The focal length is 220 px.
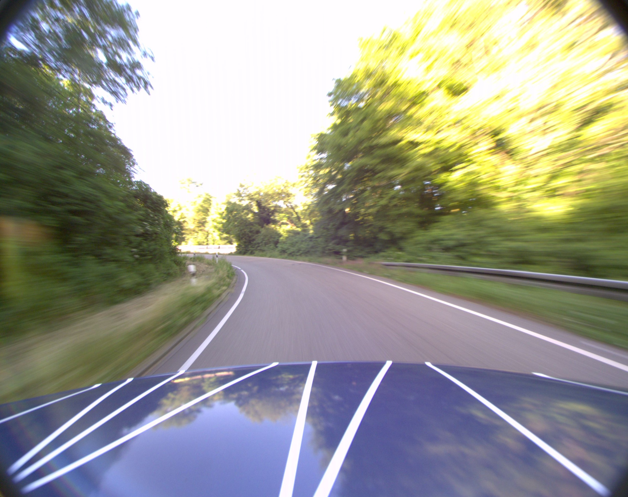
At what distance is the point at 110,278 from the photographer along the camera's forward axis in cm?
760

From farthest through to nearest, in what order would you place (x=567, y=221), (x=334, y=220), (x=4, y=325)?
(x=334, y=220) > (x=567, y=221) > (x=4, y=325)

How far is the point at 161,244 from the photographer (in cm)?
1369

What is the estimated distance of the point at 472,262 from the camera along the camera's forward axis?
7773 millimetres

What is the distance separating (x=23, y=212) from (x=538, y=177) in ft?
51.7

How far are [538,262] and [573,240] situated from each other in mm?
1743

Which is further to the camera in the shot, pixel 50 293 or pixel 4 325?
pixel 50 293

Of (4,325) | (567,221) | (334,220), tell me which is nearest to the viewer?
(4,325)

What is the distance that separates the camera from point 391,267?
9.79 m

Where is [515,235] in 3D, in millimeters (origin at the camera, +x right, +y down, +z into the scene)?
(6005, -475, 6608)

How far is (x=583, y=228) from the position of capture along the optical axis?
6.48m

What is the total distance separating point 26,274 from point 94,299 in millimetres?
1517

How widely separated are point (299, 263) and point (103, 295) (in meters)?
13.2

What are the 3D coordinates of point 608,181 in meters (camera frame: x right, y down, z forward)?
(9.12, -2.15, 6.85)

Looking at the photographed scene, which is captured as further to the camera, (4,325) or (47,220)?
(47,220)

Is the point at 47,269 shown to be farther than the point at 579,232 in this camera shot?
No

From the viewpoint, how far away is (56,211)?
6.75m

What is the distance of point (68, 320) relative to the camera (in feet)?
19.0

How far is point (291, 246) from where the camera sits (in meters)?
25.1

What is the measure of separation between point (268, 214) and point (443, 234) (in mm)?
37746

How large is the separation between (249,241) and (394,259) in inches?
1121

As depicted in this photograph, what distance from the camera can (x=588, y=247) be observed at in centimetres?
580

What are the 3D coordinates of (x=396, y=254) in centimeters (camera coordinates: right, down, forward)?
(437, 19, 1182)
